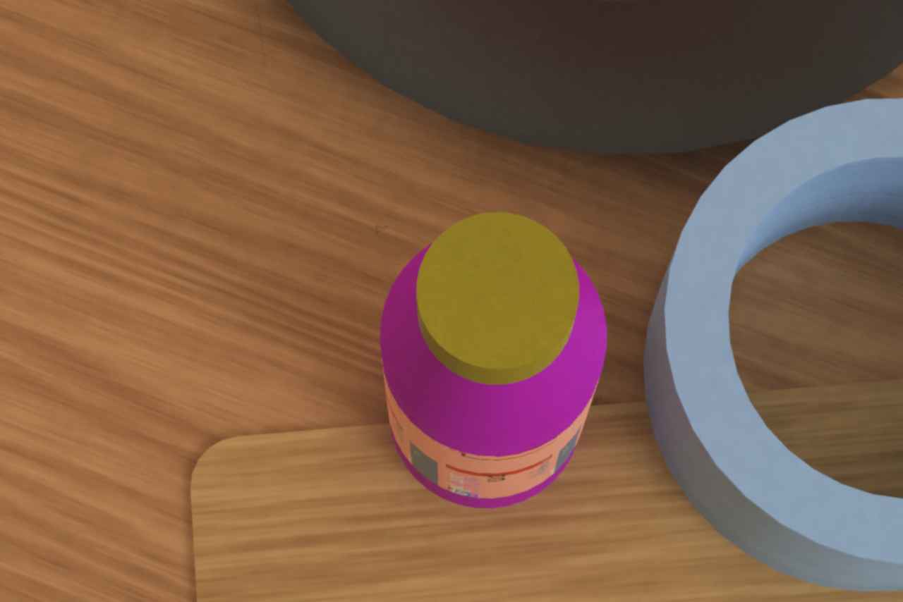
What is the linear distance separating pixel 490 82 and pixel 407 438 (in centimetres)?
9.8

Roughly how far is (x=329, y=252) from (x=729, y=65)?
0.107 metres

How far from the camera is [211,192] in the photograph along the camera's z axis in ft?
1.640

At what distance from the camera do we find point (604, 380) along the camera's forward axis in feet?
1.601

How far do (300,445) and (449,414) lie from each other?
91mm

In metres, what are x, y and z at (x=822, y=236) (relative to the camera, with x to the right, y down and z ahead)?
(0.090, -0.016, 0.498)

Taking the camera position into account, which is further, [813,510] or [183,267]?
[183,267]

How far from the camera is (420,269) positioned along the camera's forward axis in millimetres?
378

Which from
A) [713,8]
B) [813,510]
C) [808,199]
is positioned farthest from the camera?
[713,8]

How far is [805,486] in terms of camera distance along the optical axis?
16.99 inches

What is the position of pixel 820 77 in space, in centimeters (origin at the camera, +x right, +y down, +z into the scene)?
(8.8, -5.3, 49.0)

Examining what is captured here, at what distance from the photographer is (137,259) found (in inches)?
19.50

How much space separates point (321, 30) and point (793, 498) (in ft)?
0.524

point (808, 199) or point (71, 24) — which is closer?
point (808, 199)

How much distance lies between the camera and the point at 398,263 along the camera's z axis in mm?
495

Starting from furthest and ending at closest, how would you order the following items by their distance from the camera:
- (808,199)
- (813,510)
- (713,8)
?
(713,8) → (808,199) → (813,510)

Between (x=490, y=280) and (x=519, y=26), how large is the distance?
13.9 centimetres

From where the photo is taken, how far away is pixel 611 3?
50.8 centimetres

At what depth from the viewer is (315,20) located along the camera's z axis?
1.614 ft

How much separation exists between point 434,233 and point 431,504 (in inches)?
2.62

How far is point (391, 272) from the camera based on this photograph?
495mm

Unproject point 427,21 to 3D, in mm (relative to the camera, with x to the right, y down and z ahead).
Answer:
(-6, -68, 498)
